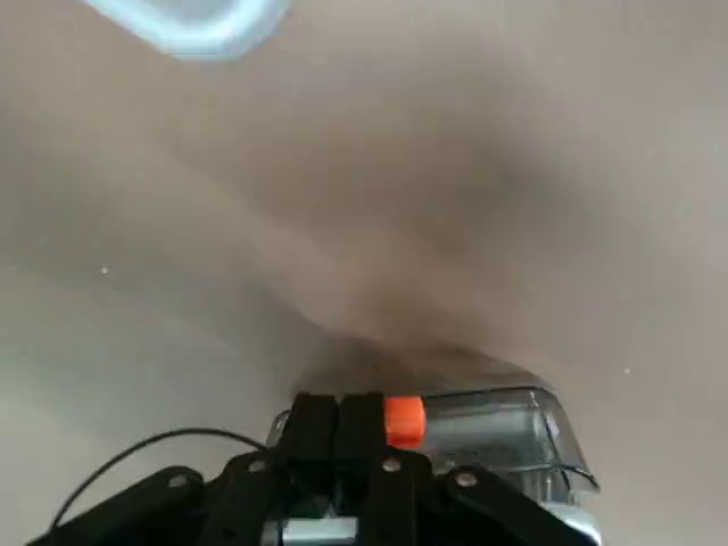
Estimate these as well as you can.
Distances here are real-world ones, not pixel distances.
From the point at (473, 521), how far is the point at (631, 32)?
about 13.4 centimeters
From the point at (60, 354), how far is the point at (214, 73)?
about 15.5 centimeters
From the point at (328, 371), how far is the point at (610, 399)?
about 12.4 centimeters
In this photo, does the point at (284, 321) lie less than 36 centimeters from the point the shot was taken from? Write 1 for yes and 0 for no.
1
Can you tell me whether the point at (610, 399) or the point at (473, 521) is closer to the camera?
the point at (473, 521)
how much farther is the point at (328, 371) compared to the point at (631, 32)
about 7.3 centimeters
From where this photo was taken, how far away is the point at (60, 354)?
about 20.5 centimeters
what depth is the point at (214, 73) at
about 13.8 centimeters
